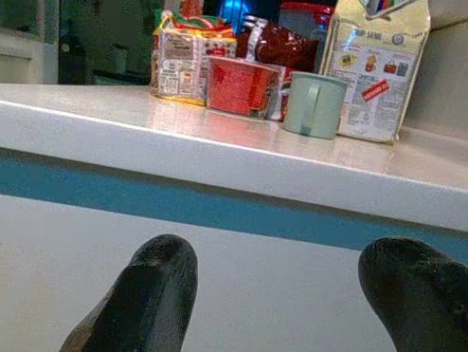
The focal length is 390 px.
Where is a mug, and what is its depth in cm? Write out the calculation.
Location: (314, 103)
Opposite edges: (289, 100), (341, 111)
Size in pixels = sqrt((341 - 289)^2 + (111 - 100)^2) = 53 px
Actual size: about 7.5 cm
Depth = focal length * actual size / size in pixels = 390 * 7.5 / 53 = 55.2 cm
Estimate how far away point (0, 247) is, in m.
0.347
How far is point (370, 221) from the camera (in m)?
0.342
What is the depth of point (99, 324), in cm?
6.4
